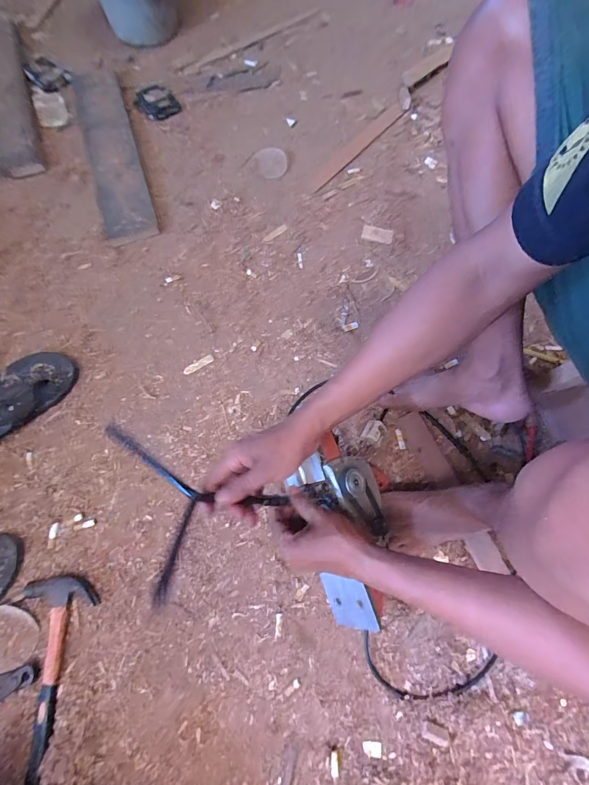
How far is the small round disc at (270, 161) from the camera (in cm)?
82.0
